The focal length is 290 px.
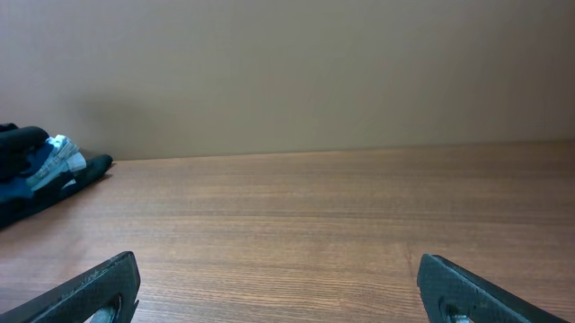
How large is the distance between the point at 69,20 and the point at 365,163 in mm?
648

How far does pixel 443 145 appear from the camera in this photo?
0.58 metres

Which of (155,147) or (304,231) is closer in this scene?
(304,231)

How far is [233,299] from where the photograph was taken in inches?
12.33

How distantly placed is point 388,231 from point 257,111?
0.36m

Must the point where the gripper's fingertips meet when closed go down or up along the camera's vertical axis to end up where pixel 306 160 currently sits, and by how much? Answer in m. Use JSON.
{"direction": "up", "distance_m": 0.036}

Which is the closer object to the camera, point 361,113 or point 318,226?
point 318,226

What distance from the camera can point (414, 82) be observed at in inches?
20.99

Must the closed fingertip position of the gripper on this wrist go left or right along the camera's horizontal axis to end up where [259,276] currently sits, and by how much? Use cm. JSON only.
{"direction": "left", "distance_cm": 2.9}

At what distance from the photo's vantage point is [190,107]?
626 mm

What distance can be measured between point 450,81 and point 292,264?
432 millimetres

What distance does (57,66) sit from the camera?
0.63 metres

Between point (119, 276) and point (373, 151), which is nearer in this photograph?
point (119, 276)

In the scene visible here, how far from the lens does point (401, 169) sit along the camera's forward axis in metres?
0.52

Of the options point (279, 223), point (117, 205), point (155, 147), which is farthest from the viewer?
point (155, 147)

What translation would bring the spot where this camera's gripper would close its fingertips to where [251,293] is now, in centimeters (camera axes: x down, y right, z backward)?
(11.0, -3.6, -22.2)

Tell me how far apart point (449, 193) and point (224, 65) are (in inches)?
17.99

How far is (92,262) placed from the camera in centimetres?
39.4

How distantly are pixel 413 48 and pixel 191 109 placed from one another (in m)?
0.45

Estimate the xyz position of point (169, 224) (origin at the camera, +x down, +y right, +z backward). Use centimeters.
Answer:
(10.0, -18.0, -45.2)

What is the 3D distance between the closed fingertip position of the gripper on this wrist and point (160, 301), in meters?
0.29

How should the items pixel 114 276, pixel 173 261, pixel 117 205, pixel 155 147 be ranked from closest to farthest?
pixel 114 276 < pixel 173 261 < pixel 117 205 < pixel 155 147

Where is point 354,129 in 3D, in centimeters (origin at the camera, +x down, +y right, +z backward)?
(-6.3, 14.2, -59.6)

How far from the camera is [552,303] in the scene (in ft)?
0.87

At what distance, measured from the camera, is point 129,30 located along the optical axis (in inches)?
22.28

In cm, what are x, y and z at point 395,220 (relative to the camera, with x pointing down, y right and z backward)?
(8.2, 15.2, -39.7)

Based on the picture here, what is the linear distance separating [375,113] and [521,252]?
0.33 metres
